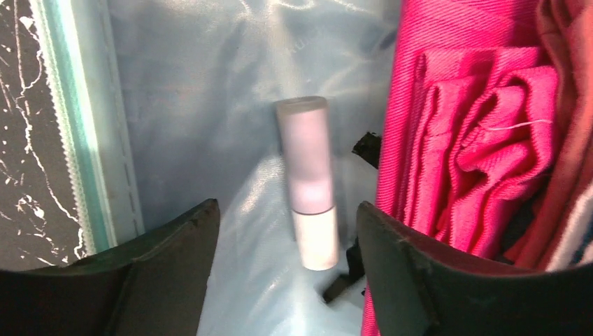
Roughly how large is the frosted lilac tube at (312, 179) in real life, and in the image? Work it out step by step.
Real span ≈ 12.3 cm
Endpoints: (300, 97), (326, 269)
Apparent span = √((326 − 300)² + (269 − 97)²) = 174 px
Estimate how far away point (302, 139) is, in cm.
18.1
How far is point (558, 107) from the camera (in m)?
0.109
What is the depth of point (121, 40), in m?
0.178
